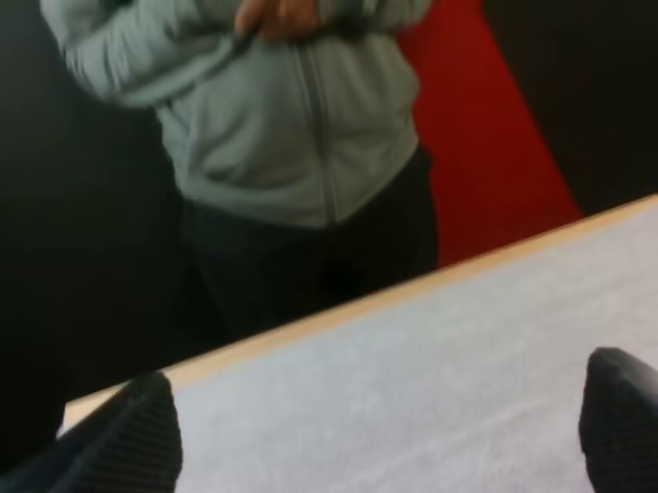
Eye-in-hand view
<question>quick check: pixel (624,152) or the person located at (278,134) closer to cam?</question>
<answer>the person located at (278,134)</answer>
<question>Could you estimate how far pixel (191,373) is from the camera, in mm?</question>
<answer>780 millimeters</answer>
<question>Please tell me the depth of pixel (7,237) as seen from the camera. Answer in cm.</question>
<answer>92.1 centimeters</answer>
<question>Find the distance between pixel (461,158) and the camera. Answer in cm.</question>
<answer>112.4 centimeters</answer>
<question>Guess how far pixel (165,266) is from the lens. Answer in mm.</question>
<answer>976 millimeters</answer>
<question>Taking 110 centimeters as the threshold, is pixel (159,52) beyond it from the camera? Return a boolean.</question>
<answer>false</answer>
